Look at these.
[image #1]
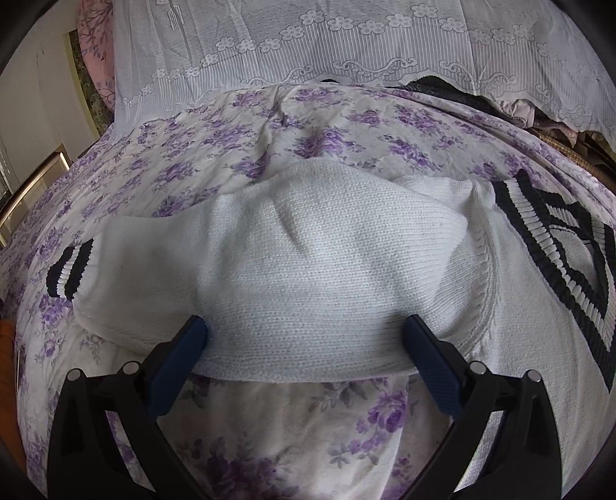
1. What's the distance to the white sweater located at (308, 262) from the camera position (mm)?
114mm
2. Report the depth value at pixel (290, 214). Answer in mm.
125mm
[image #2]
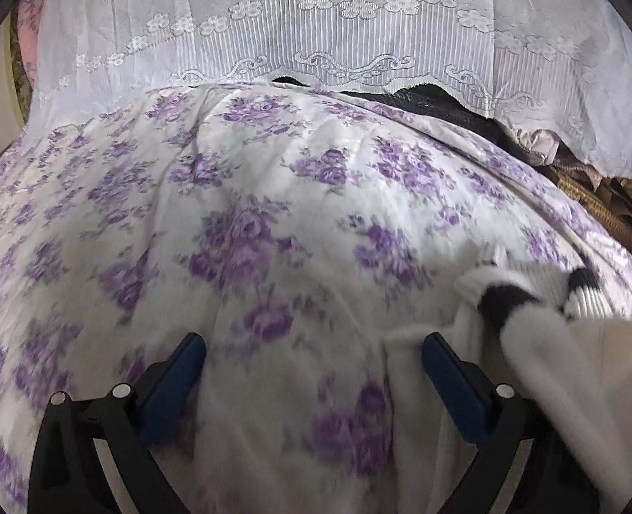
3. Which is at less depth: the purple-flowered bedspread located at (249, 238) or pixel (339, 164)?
the purple-flowered bedspread located at (249, 238)
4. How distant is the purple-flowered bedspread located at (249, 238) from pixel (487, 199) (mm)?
208mm
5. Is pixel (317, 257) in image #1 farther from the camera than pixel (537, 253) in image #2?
no
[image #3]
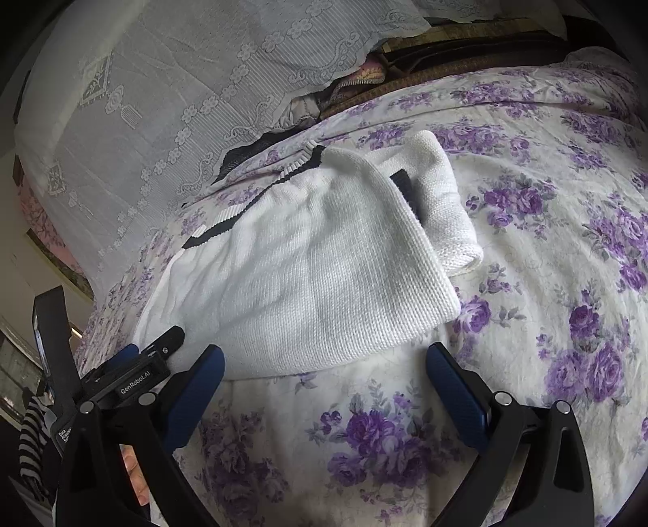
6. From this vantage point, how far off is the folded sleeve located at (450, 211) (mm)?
126mm
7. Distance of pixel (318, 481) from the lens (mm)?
80mm
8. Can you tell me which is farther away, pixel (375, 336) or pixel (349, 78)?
pixel (349, 78)
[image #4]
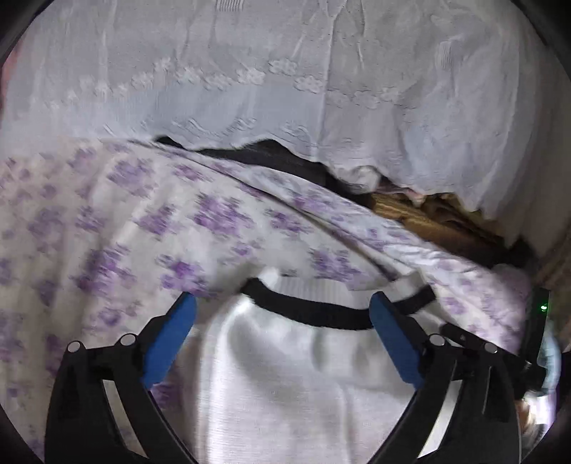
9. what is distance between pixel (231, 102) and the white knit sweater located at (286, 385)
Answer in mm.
440mm
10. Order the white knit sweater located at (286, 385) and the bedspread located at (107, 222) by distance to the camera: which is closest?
the white knit sweater
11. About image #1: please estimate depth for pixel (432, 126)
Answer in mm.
236mm
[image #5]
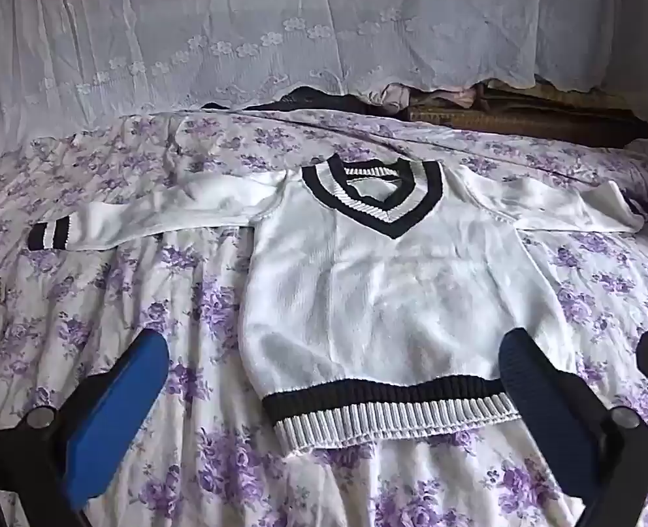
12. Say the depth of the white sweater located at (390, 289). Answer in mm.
414mm
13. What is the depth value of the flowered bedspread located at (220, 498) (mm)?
243mm
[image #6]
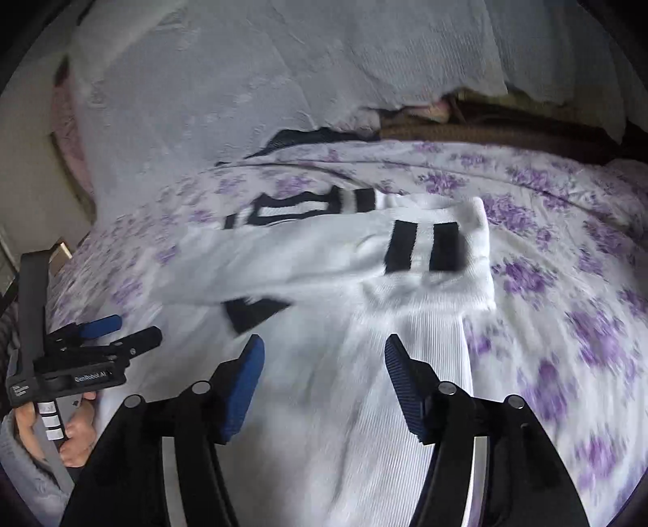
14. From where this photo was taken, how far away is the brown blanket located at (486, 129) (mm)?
381mm
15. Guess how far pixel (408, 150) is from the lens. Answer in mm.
321mm
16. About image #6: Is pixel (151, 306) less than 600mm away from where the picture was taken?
yes
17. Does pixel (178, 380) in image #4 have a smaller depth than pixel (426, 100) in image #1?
yes
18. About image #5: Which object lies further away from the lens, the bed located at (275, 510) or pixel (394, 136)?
pixel (394, 136)
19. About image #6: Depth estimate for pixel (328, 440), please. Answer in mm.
117mm
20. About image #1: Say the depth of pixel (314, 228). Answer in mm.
119mm
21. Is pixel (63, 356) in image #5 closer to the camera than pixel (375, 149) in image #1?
no
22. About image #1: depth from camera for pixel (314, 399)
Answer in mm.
79mm
